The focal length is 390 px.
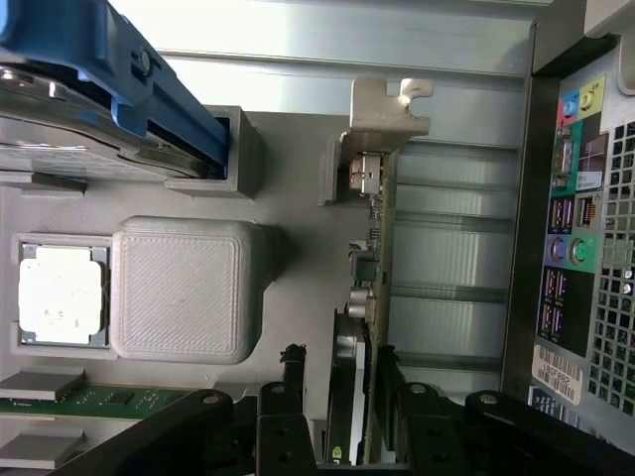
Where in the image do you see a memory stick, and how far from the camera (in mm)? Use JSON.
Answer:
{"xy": [99, 402], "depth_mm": 200}

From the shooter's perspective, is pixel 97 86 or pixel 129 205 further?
pixel 129 205

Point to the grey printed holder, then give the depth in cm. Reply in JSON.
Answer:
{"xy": [179, 288], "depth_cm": 7.4}

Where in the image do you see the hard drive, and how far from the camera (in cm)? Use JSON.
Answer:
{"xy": [69, 139], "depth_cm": 10.0}

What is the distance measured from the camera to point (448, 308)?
220 millimetres

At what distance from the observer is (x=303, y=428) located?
0.276ft

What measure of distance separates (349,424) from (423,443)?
0.217 ft

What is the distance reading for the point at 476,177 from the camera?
216 millimetres

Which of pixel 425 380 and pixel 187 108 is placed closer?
pixel 187 108

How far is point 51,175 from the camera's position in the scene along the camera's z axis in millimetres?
182

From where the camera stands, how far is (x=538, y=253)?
0.668ft

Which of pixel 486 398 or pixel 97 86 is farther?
pixel 486 398

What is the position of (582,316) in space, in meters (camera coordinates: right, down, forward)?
(0.118, 0.033, 0.172)

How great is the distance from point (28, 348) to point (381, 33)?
0.836ft

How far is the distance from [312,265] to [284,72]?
4.26 inches

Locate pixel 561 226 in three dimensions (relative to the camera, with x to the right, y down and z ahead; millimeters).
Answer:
(121, -8, 191)

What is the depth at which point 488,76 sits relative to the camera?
21.3 centimetres

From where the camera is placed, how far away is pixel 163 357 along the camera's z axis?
0.247ft

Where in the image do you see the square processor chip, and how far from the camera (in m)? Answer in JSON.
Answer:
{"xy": [62, 295], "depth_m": 0.200}

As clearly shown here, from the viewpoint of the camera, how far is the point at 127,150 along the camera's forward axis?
115 mm

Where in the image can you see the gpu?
[375,248]

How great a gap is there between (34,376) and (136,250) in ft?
0.63
